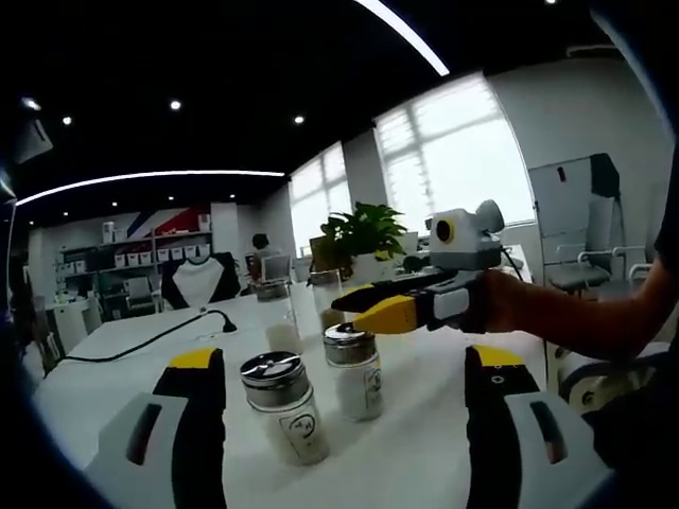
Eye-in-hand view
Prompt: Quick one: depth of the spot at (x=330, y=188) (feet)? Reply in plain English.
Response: Somewhere near 11.6 feet.

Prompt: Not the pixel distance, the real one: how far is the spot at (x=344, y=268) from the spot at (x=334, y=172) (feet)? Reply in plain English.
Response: Just about 9.1 feet.

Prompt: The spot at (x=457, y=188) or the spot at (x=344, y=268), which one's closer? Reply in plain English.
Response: The nearer one is the spot at (x=344, y=268).

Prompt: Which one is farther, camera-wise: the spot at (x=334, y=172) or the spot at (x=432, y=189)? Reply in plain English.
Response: The spot at (x=334, y=172) sits farther back.

